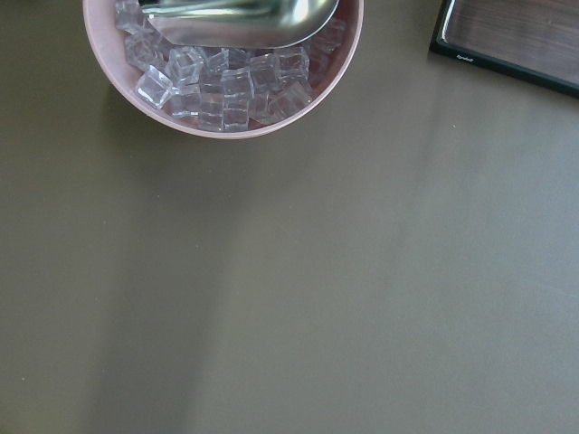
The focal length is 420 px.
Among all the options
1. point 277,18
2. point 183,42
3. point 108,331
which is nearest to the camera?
point 277,18

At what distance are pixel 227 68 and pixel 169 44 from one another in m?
0.049

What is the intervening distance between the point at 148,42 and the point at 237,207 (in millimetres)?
154

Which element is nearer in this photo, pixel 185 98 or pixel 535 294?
pixel 185 98

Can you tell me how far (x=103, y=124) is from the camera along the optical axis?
1.255 feet

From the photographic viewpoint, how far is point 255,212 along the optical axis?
0.385m

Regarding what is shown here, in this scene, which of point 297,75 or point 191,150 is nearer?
point 297,75

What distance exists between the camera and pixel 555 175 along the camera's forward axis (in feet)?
1.306

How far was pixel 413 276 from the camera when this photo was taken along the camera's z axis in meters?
0.388

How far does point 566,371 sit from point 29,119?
549 mm

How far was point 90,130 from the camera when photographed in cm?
38.2

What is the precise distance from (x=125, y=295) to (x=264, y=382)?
148 millimetres

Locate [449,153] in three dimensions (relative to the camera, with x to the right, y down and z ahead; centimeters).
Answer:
(15.0, -5.9, 39.5)

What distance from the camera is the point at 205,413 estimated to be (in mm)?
375

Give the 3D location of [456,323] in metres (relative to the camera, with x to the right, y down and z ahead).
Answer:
(0.154, 0.100, 0.388)

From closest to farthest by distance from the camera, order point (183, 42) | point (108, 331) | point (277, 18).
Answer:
point (277, 18)
point (183, 42)
point (108, 331)

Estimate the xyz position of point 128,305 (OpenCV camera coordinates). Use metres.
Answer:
(-0.146, 0.081, 0.376)

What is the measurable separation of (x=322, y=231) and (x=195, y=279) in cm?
12.3

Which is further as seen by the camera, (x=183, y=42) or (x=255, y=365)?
(x=255, y=365)

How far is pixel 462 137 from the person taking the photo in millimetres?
396

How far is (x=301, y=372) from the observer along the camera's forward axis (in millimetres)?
380

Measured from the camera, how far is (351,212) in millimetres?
388

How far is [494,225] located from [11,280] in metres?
0.444
